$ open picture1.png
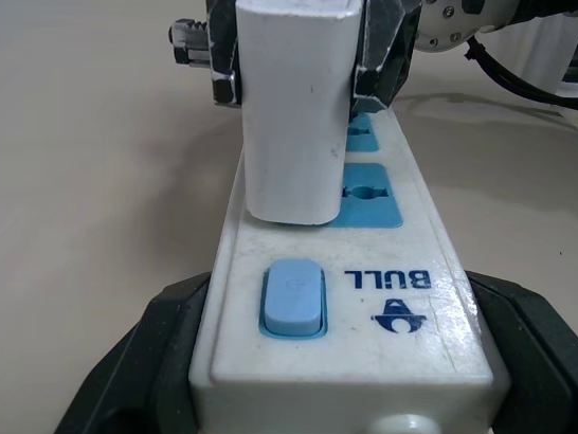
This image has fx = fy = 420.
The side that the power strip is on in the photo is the right.
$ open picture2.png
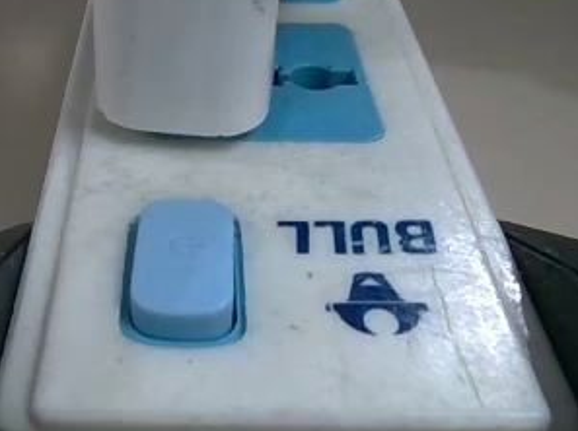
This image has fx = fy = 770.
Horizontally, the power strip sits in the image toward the right.
